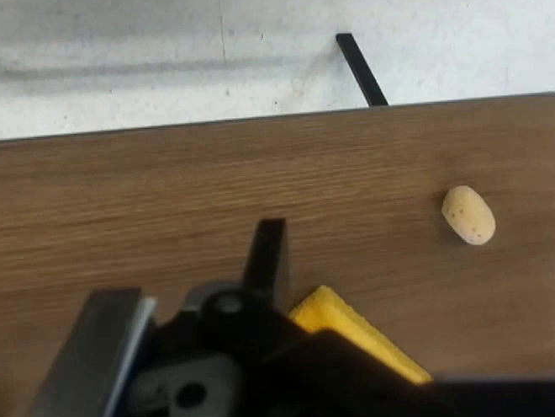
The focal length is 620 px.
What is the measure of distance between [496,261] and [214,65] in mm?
735

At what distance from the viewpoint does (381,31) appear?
1182mm

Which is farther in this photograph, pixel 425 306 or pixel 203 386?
pixel 425 306

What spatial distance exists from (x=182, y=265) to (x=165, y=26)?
2.377ft

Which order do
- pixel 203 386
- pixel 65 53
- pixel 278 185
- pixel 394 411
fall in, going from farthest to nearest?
pixel 65 53 > pixel 278 185 > pixel 203 386 > pixel 394 411

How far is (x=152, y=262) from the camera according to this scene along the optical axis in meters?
0.495

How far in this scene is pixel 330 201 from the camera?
0.512m

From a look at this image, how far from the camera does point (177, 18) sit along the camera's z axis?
111.3cm

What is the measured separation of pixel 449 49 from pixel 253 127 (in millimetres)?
860

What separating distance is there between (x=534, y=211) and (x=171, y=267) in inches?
12.89

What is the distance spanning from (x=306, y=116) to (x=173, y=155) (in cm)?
10.7

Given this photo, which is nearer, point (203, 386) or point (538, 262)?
point (203, 386)

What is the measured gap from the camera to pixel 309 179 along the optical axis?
0.503 m

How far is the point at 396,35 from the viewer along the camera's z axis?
119.0 cm

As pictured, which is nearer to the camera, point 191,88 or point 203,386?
point 203,386

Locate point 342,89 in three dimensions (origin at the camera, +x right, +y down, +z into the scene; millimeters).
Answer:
(128, -233, 1195)

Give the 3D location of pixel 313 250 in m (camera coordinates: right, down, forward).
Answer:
(0.031, 0.035, 0.519)

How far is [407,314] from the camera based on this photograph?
0.551 meters

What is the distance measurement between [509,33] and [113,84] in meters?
0.793

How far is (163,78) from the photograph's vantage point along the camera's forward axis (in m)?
1.133

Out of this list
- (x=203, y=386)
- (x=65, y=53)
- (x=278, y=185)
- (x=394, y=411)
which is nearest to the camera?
(x=394, y=411)

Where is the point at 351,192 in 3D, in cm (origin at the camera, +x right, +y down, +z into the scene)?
(6.2, -1.3, 51.3)

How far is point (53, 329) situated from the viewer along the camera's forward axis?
49.1 cm
